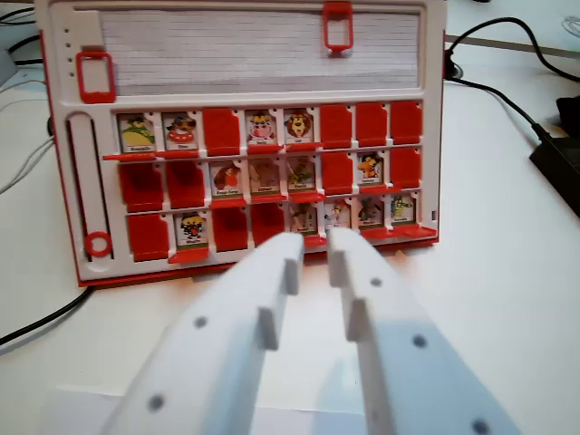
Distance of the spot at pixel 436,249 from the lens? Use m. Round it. Roughly 0.30 meters.
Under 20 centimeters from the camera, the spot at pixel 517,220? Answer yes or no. no
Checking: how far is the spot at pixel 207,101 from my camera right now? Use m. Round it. The camera is 0.24 meters from the spot at pixel 207,101.
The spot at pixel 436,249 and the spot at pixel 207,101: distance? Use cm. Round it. Roughly 24 centimeters in a straight line.
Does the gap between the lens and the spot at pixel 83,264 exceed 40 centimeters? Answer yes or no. no
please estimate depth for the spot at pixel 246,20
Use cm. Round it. Estimated at 24 centimeters.
